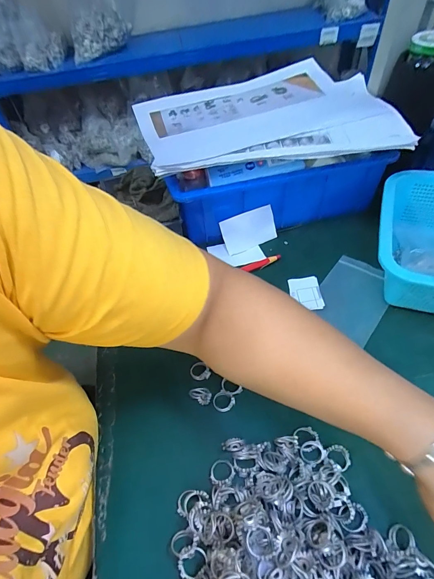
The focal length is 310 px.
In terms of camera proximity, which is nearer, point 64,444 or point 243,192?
point 64,444

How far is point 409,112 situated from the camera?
0.463 m

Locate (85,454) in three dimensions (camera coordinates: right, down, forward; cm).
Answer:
(-9.9, 12.5, 21.6)

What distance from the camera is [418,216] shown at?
16.51 inches

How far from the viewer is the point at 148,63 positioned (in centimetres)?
179.0

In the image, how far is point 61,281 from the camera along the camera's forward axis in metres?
0.154

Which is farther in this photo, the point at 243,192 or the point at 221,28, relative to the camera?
the point at 221,28

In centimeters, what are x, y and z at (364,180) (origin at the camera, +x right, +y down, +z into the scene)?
(18.9, -13.3, 43.9)

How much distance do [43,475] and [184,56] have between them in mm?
2014

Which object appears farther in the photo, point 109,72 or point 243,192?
point 109,72

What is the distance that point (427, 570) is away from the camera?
0.667 feet

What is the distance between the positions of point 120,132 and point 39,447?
84.18 inches

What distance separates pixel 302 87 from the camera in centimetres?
51.9

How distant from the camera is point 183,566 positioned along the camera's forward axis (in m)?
0.213

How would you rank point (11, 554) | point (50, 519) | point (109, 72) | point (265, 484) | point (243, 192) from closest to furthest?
1. point (11, 554)
2. point (50, 519)
3. point (265, 484)
4. point (243, 192)
5. point (109, 72)

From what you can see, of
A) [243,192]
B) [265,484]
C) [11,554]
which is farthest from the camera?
[243,192]

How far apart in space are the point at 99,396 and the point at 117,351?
53 millimetres

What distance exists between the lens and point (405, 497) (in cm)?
25.1

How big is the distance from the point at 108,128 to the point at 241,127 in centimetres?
179.4

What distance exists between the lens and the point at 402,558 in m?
0.201

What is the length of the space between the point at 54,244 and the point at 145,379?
214mm

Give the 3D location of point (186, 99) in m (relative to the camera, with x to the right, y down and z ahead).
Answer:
(-0.047, -0.274, 0.527)

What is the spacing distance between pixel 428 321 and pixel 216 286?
0.267 meters
